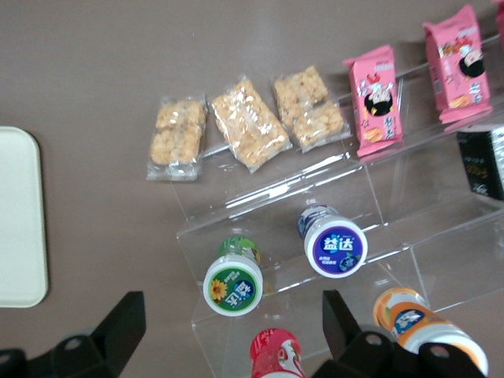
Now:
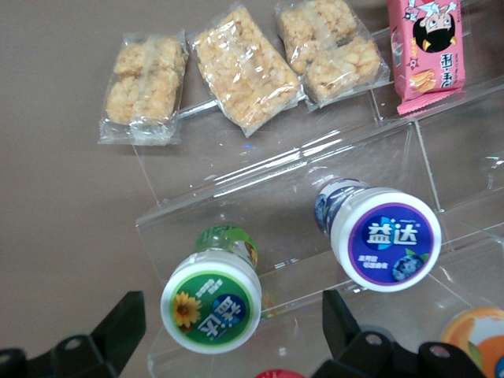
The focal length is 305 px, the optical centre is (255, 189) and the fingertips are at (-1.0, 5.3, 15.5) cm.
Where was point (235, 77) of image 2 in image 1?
[242, 130]
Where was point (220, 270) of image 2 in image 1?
[238, 266]
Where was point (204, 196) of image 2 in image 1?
[222, 217]
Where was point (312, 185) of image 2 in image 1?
[296, 209]
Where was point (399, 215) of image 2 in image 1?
[342, 233]
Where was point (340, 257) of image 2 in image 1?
[308, 257]
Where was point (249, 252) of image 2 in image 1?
[254, 255]
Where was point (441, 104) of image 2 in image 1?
[387, 150]
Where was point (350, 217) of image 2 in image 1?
[314, 234]
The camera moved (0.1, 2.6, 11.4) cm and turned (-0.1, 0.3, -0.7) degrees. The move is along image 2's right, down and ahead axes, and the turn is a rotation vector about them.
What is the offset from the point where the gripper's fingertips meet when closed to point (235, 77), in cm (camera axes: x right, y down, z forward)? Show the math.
Match in image 1: (242, 130)
Lens distortion: small
Corrected for the turn = (242, 130) rotated by (0.1, -0.3, 0.7) degrees = (241, 129)
Parallax in y = 129 - 77 = 52 px
Pixels from centre = 129 - 189 = -60 px
Depth = (focal length * move down - pixels from centre * move ahead) / parallax = (305 * 2.6 - (-60) * 11.4) / 52 = (793 - (-684)) / 52 = 1477 / 52 = 28.4 cm
Right of the camera = (x - centre x) * depth / focal length = (235 - 255) * 28.4 / 305 = -1.9 cm
Down from the camera = (y - centre y) * depth / focal length = (77 - 189) * 28.4 / 305 = -10.4 cm
From the fingertips = (right, down, depth) - fingertips = (-1.9, -10.4, 28.4) - (-1.0, 5.3, 15.5) = (-0.9, -15.7, 12.9) cm
Between the fingers? no
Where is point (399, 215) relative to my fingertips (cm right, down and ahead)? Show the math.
Match in image 1: (342, 233)
Lens distortion: small
Corrected for the turn = (342, 233) rotated by (0.1, -0.3, 0.7) degrees = (340, 233)
Parallax in x = 340 - 399 = -59 px
Pixels from centre = 340 - 255 = 85 px
Depth = (focal length * move right - pixels from centre * move ahead) / parallax = (305 * 0.1 - 85 * 11.4) / (-59) = (30.5 - 969) / (-59) = -938.5 / (-59) = 15.9 cm
Right of the camera = (x - centre x) * depth / focal length = (399 - 255) * 15.9 / 305 = 7.5 cm
Down from the camera = (y - centre y) * depth / focal length = (215 - 189) * 15.9 / 305 = 1.4 cm
From the fingertips = (right, down, depth) - fingertips = (7.5, 1.4, 15.9) - (-1.0, 5.3, 15.5) = (8.5, -3.9, 0.4) cm
Between the fingers? no
